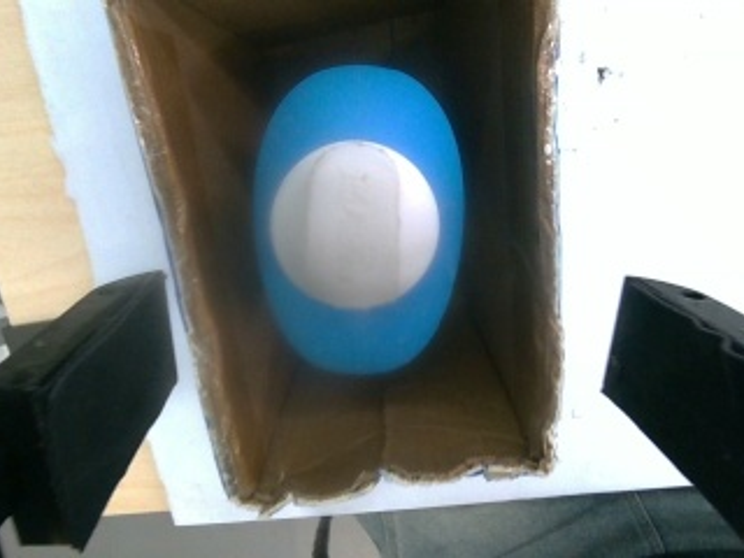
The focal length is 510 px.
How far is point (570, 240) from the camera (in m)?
0.28
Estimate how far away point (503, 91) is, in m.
0.14
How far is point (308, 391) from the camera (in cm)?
20.4
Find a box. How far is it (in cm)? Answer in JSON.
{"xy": [317, 431], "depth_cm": 17.7}
